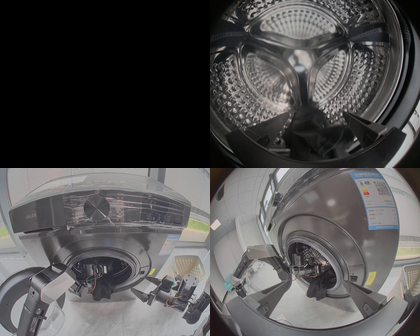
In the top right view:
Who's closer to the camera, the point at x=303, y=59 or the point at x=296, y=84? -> The point at x=303, y=59
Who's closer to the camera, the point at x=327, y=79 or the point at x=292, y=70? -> The point at x=292, y=70
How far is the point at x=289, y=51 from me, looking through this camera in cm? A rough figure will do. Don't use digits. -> Fifteen centimetres
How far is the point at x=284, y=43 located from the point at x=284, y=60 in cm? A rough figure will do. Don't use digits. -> Five centimetres
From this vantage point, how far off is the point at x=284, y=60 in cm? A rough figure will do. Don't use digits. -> Fifteen centimetres
